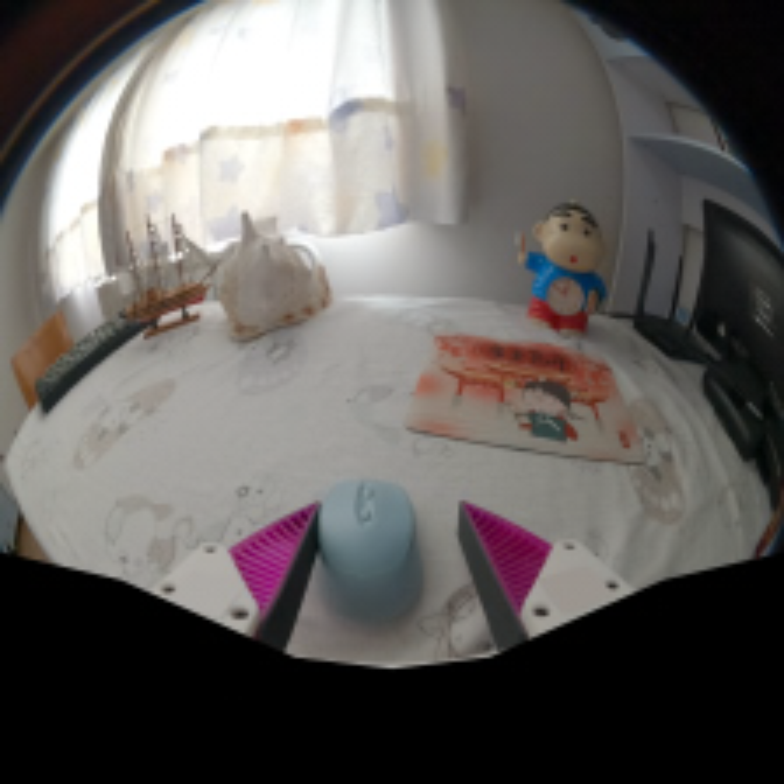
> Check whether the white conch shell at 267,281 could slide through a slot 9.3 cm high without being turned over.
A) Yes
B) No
B) No
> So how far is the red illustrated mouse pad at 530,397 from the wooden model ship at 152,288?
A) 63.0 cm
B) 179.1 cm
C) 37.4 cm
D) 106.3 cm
A) 63.0 cm
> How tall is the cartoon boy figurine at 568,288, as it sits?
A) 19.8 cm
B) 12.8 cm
A) 19.8 cm
